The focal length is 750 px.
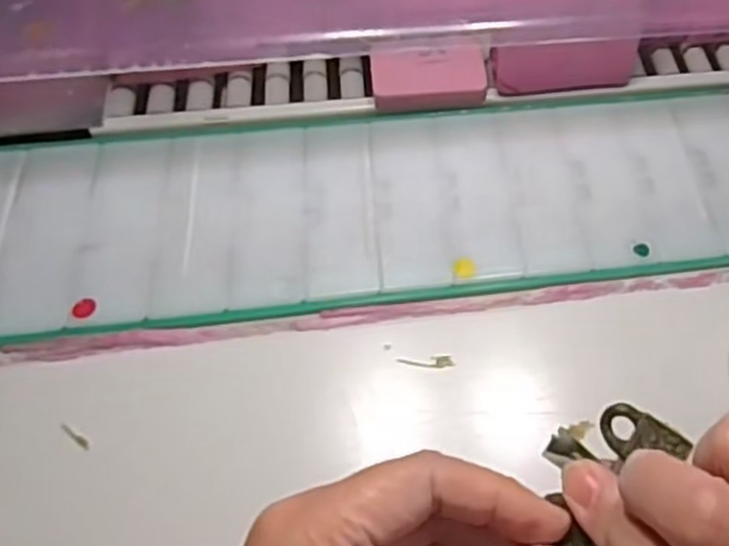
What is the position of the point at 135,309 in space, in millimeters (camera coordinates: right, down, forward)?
(-110, 14, 410)

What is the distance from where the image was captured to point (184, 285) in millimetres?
411

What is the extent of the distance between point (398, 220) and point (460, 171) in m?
0.047

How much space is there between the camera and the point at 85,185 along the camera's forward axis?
0.445m

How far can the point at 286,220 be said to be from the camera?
1.391ft

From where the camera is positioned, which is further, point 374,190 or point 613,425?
point 374,190

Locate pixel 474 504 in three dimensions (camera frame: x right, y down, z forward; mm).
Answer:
(34, 67, 234)

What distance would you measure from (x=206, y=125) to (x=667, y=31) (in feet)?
0.994

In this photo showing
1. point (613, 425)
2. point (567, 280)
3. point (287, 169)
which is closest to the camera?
point (613, 425)

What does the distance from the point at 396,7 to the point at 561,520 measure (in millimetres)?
344

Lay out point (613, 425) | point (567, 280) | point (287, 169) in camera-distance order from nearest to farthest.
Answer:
point (613, 425)
point (567, 280)
point (287, 169)

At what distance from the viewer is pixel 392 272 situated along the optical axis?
405 millimetres

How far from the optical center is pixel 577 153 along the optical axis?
1.401ft

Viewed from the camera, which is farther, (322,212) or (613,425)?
(322,212)

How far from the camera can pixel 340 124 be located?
1.494ft

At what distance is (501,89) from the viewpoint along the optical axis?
459 millimetres

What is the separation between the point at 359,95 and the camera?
476 millimetres

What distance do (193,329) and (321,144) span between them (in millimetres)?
124

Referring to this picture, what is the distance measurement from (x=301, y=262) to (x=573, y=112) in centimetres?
18.7

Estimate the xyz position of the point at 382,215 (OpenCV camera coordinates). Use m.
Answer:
(0.012, -0.034, 0.422)

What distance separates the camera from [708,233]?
1.304 ft

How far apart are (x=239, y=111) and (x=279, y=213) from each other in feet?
0.292
